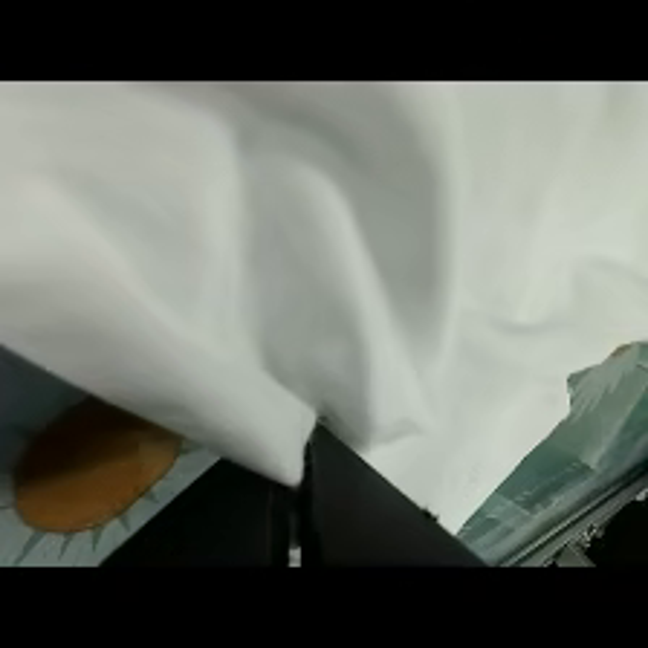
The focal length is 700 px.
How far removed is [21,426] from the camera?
0.118 metres

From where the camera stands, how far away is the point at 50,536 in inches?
5.37
